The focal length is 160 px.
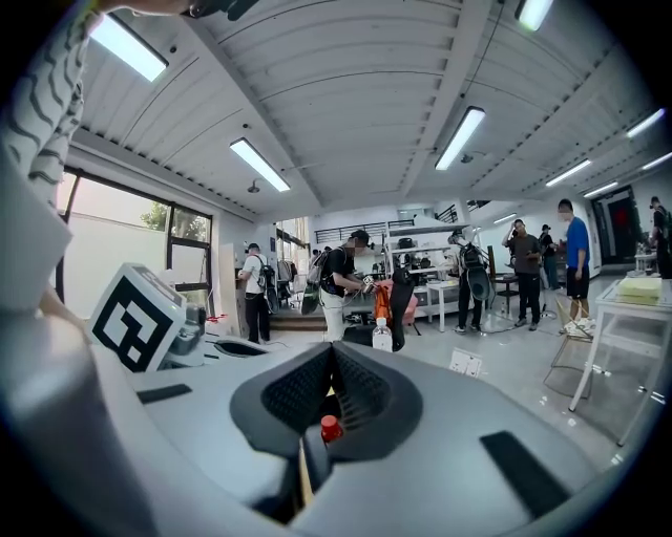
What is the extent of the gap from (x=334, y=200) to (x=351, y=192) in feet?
1.496

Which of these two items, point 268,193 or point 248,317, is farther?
point 268,193

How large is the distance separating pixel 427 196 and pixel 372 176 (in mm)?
1499

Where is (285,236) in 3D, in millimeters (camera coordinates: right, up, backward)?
(-1488, 825, -4466)

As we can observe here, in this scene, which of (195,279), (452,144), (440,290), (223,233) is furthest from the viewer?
(223,233)

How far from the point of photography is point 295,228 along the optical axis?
4.551 metres

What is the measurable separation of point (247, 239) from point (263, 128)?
2834mm

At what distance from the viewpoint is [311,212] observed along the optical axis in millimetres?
3689

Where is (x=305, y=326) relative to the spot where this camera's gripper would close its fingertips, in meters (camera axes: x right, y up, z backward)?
(-0.591, -1.145, -2.802)

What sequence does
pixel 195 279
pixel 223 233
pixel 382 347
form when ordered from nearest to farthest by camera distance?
pixel 382 347 → pixel 195 279 → pixel 223 233

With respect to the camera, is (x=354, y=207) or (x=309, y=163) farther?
(x=354, y=207)

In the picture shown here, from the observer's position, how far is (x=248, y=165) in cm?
205.5

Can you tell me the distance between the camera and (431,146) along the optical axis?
1674 millimetres

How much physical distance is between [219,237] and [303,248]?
2.264 metres

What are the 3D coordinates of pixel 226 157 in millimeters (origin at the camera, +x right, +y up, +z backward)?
(-1597, 1558, -1771)

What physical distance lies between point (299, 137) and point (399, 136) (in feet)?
4.458

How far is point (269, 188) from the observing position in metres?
2.826

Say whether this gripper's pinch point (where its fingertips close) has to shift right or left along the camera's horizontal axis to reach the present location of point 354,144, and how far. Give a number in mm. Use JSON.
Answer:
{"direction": "right", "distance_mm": 266}

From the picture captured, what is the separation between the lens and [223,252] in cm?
274.1

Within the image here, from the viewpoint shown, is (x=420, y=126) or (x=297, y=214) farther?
(x=297, y=214)

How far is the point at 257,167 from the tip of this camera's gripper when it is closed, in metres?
2.264

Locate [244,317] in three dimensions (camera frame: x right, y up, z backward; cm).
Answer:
(-179.5, -102.9, -276.3)

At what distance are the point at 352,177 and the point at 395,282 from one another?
2.220 meters

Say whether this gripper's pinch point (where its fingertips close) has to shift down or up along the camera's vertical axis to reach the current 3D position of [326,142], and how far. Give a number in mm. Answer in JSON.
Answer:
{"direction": "up", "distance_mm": 1732}

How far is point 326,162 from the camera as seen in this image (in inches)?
84.90

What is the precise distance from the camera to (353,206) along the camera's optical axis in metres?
3.544

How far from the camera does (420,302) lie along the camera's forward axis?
2917 millimetres
